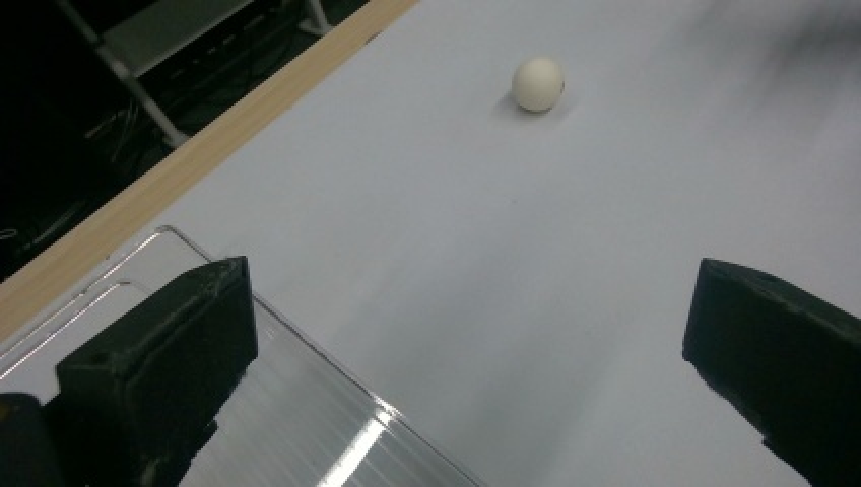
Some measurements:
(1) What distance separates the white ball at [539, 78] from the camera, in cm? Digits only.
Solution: 32.8
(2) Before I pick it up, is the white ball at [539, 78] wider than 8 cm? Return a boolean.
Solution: false
